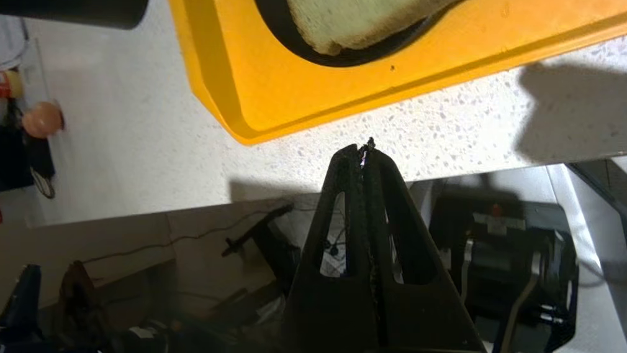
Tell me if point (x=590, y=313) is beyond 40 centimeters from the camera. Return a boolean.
true
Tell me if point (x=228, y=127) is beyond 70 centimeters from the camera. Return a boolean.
false
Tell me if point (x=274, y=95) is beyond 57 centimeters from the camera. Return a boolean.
false
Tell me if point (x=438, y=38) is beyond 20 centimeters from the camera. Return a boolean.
true
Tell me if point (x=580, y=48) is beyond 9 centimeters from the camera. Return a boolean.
true
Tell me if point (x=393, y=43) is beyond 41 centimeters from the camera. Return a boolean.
false
